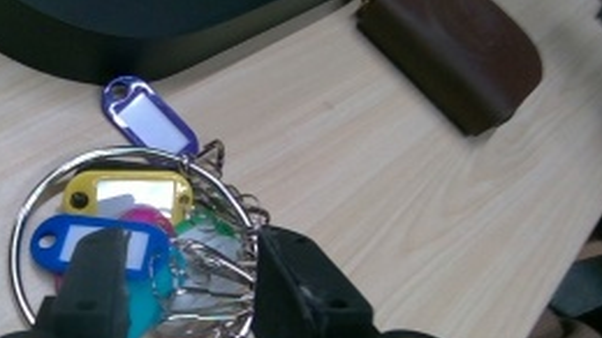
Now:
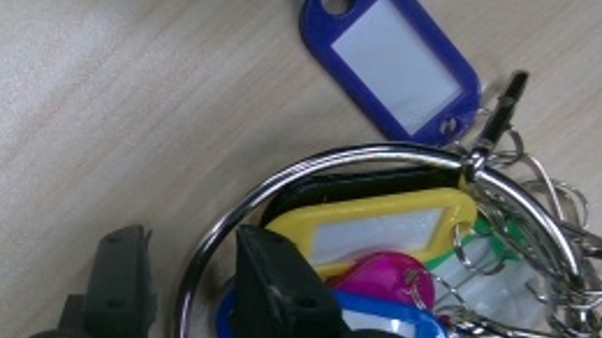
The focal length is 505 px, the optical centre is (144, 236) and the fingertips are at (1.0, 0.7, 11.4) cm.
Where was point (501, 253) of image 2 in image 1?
[221, 232]
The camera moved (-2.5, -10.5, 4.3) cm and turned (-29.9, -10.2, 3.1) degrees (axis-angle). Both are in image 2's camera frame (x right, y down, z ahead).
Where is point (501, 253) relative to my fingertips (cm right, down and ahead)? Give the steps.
In image 1: (221, 232)
Lens distortion: small
Corrected for the turn = (221, 232) rotated by (29.9, 10.2, -3.1) degrees = (331, -77)
Shift in y = -77 - 253 = -330 px
Pixels from centre = -77 - 236 = -313 px
Depth = (focal length · move down - pixels from centre · move ahead) / shift = (505 · (-10.5) - (-313) · 4.3) / (-330) = (-5302.5 - (-1345.9)) / (-330) = -3956.6 / (-330) = 12.0 cm
Right of the camera = (x - centre x) · depth / focal length = (501 - 144) · 12.0 / 505 = 8.5 cm
Down from the camera = (y - centre y) · depth / focal length = (253 - 236) · 12.0 / 505 = 0.4 cm
From the fingertips = (right, down, depth) - fingertips = (8.5, 0.4, 12.0) - (1.0, 0.7, 11.4) = (7.5, -0.3, 0.6) cm
If I closed now, would that point be between the fingertips? no
